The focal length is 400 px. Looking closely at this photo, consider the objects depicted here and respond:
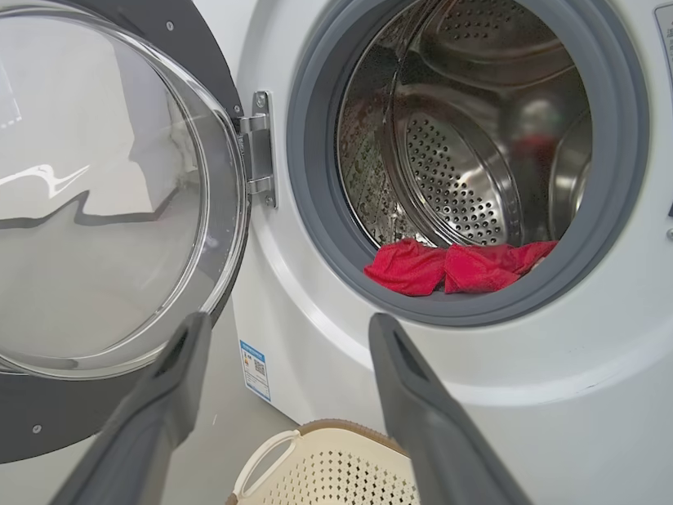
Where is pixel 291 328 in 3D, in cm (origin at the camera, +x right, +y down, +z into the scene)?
(-6.5, 10.7, 56.3)

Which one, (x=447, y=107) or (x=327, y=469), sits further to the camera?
(x=447, y=107)

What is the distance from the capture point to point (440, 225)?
0.81 metres

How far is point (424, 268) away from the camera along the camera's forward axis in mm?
484

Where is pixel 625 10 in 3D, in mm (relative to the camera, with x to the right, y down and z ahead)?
(175, -148, 279)

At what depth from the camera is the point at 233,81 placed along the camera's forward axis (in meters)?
0.46

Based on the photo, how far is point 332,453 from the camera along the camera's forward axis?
51.9 centimetres

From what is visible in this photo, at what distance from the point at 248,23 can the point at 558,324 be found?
421mm

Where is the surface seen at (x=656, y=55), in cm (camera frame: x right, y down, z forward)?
(19.2, -11.9, 27.7)

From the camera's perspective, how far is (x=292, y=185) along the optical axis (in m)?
0.50

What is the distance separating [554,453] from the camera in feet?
1.24

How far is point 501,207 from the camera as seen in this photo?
72.4cm

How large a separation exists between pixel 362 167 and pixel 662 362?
521mm

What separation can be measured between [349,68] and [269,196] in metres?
0.17

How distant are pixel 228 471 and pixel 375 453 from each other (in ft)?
0.81

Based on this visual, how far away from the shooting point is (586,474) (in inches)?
14.35

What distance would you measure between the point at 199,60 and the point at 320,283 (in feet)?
0.95

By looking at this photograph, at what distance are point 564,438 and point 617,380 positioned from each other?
0.08 meters

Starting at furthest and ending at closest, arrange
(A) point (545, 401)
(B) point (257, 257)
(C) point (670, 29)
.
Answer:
(B) point (257, 257)
(A) point (545, 401)
(C) point (670, 29)

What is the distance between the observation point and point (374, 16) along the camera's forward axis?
0.39 metres

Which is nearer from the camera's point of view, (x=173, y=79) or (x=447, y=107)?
(x=173, y=79)

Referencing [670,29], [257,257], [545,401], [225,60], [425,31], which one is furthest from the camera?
[425,31]

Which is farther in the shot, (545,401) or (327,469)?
(327,469)
